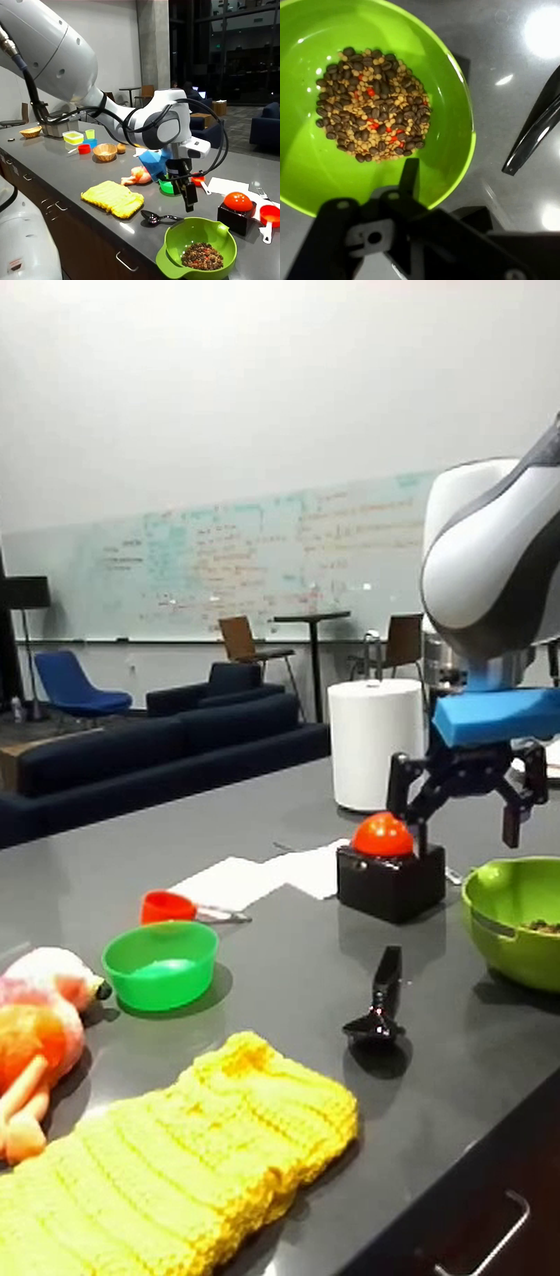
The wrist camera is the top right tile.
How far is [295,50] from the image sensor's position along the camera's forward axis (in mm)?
256

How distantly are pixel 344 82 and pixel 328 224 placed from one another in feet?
0.676

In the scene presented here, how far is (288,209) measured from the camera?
37.4 cm

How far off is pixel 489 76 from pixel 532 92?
0.157 ft

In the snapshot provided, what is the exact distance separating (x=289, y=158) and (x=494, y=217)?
0.243 m

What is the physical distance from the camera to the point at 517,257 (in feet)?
0.265

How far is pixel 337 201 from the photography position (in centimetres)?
10.9

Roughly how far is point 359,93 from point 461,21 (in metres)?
0.119

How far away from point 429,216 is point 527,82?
22.7cm

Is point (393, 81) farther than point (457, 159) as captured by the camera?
Yes

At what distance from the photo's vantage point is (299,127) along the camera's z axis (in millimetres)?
293

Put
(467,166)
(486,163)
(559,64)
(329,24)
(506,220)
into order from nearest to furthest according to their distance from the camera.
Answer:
1. (467,166)
2. (329,24)
3. (559,64)
4. (486,163)
5. (506,220)

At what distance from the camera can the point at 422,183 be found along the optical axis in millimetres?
273

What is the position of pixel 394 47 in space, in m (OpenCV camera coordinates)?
(-0.023, -0.085, 0.266)

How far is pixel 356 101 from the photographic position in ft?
0.951

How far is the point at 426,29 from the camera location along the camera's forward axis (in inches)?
7.19

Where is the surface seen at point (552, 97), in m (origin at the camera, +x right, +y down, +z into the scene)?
(0.137, -0.043, 0.284)

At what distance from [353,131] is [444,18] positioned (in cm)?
14.3

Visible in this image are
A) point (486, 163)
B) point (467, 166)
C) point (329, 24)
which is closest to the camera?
point (467, 166)

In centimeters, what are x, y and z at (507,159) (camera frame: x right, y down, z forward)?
(10.0, 2.2, 31.8)

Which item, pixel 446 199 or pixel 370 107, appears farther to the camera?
pixel 446 199

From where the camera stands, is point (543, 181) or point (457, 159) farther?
point (543, 181)

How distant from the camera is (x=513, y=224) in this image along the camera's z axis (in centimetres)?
36.0
